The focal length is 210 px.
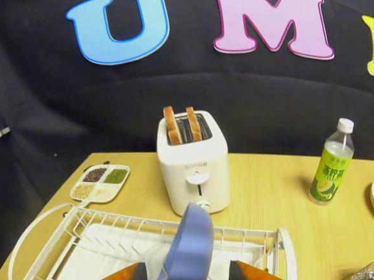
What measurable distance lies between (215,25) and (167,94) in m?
0.263

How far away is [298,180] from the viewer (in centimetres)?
46.6

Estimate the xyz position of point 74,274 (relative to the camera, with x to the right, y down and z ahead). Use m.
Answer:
(-0.219, 0.274, 0.274)

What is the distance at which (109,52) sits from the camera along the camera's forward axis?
531 mm

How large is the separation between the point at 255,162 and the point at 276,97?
0.733ft

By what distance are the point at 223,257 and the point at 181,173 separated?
17.9 centimetres

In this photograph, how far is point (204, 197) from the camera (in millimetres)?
370

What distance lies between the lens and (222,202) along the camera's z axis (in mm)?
389

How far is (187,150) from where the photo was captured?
0.345m

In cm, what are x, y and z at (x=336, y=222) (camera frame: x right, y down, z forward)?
(31.2, 17.6, 32.0)

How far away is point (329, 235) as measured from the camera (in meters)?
0.294

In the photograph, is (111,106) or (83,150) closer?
(111,106)

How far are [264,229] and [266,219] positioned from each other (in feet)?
0.093

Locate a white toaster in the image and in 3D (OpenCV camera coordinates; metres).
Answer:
(192,166), at (0.009, 0.048, 0.335)

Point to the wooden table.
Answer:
(279, 197)

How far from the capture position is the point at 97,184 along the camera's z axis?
52.2 centimetres

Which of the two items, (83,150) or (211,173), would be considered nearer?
(211,173)

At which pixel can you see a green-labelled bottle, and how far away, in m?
(332,162), 0.324 m

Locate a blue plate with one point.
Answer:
(183, 274)

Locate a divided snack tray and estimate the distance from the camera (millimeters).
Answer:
(100, 184), 523 millimeters

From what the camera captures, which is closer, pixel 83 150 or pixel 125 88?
pixel 125 88

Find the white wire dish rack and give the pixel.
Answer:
[72,243]

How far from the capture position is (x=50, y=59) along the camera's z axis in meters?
0.547
